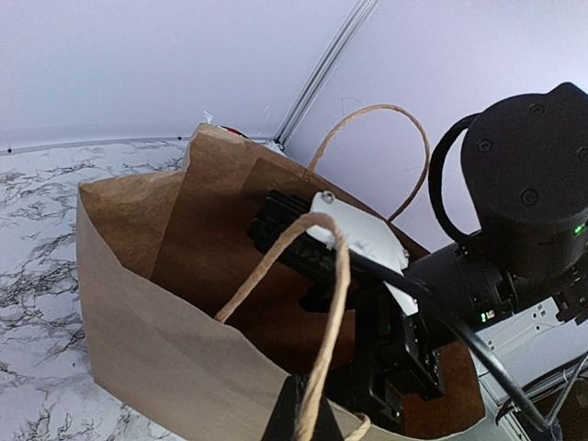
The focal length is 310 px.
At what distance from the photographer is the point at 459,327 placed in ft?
0.446

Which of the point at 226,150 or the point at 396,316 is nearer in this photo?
the point at 396,316

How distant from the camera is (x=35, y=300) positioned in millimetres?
302

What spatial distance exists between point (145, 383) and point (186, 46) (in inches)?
23.95

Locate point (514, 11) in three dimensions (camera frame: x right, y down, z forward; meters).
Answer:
(0.471, -0.472, 0.454)

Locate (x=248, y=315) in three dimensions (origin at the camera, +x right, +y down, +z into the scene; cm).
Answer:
(-5.5, 9.5, 32.0)

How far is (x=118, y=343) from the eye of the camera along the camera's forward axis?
0.181 meters

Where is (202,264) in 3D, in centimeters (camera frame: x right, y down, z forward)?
(-9.1, 3.5, 28.1)

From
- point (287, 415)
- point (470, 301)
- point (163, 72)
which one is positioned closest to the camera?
point (287, 415)

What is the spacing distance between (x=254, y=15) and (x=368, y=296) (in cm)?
65.8

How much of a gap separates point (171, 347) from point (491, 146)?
17.7 cm

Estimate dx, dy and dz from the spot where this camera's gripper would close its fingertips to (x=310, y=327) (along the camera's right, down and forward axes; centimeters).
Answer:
(0.9, 5.0, 21.2)

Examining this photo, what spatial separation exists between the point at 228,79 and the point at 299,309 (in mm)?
603

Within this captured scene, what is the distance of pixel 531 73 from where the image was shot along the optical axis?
0.471 metres

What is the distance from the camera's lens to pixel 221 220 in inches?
10.03

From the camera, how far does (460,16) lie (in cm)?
54.1

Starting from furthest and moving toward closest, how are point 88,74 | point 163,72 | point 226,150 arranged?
point 163,72
point 88,74
point 226,150

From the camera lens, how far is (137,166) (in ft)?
1.842

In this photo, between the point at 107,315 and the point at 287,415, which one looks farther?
the point at 107,315

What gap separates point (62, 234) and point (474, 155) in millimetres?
520

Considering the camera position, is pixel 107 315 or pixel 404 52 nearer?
pixel 107 315

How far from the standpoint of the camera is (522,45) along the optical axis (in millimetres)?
467

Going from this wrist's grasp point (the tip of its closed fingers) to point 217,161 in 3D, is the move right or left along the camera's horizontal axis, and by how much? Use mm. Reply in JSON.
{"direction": "left", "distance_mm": 61}

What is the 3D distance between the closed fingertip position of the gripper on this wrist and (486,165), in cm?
9.9

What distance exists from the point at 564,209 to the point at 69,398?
447mm

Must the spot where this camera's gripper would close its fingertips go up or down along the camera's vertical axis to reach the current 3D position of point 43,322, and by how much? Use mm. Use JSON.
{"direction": "down", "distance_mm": 71}

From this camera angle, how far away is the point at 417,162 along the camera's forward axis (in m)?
0.696
